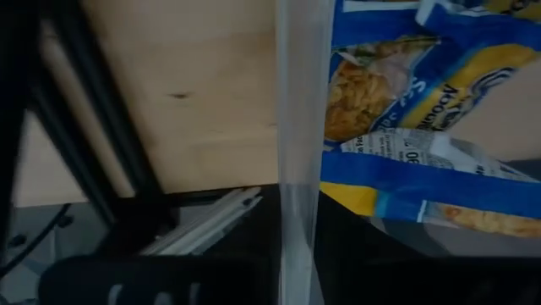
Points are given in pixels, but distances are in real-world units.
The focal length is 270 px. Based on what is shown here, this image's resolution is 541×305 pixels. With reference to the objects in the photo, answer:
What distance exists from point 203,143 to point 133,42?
0.11m

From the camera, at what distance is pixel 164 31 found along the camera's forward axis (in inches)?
8.51

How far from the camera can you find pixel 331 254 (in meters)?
0.07

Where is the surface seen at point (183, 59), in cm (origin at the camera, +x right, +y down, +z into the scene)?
(-7.5, -8.0, 23.0)

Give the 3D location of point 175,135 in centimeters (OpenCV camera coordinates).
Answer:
(-9.6, -2.0, 27.1)

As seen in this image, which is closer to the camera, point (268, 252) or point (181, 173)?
point (268, 252)

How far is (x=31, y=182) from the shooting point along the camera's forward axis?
29.9 centimetres

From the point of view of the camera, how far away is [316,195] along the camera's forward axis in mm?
96

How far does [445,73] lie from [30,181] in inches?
16.13

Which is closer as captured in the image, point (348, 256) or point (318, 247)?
point (348, 256)

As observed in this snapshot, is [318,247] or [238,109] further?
[238,109]

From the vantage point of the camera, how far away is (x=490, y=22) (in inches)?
6.52

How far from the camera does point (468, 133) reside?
0.868 feet

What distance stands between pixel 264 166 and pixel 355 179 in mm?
132

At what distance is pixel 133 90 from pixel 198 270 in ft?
0.82

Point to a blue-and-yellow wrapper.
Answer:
[406,110]

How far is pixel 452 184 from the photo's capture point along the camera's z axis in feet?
0.54

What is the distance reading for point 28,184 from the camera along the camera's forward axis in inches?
11.86
